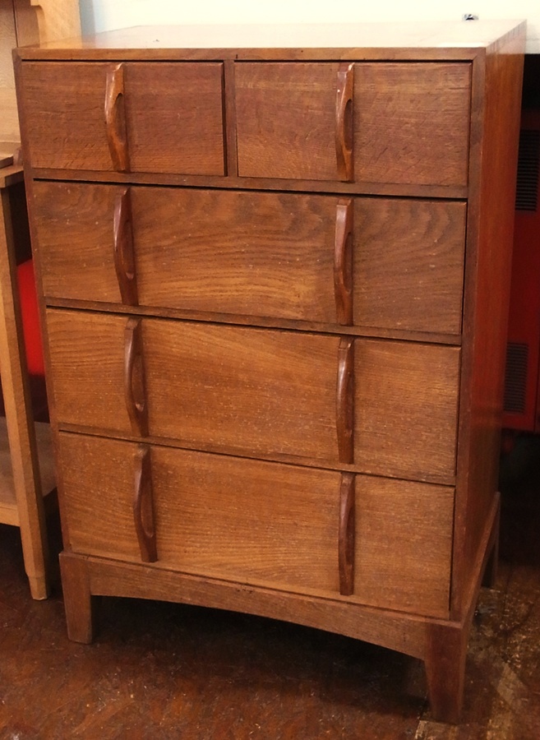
Query: What is the maximum extent of the top drawer located at (355,122)? In metres, please.
Result: around 0.34 meters
Query: How far is it from the drawer front located at (256,254) over to the bottom drawer located at (256,521)? In metres, please.
Result: around 0.47 meters
Query: Quick question, how long is the drawer front located at (256,254)? In metres, please.
Result: around 0.66 meters
Query: How long is the bottom drawer located at (256,521) physically? In metres, please.
Result: around 0.66 meters
